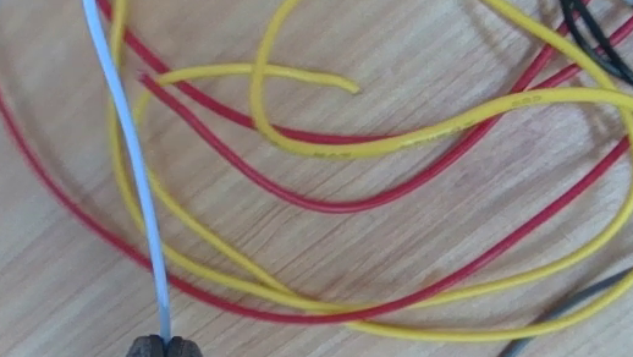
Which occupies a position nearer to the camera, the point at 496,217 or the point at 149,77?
the point at 149,77

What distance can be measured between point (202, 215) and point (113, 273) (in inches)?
0.87

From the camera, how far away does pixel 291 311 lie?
16.1 centimetres

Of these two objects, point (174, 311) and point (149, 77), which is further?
point (174, 311)

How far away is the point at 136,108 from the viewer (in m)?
0.15

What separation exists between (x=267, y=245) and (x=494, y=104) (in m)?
0.05

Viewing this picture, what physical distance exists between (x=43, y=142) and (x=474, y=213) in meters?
0.08

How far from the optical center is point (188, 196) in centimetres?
15.4

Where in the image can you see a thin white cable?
(130, 130)

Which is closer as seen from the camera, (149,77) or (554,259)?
(149,77)

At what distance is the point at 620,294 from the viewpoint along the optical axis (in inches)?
6.12

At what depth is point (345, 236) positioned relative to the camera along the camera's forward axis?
15.8 centimetres

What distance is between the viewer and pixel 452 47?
151 millimetres

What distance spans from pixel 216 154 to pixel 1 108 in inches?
1.68

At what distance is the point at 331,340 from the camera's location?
6.38 inches

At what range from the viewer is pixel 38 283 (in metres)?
0.16

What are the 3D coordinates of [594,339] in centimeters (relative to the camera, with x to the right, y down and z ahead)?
(5.3, 3.2, 16.5)

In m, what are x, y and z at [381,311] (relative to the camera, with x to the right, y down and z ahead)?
(0.012, 0.025, 0.153)
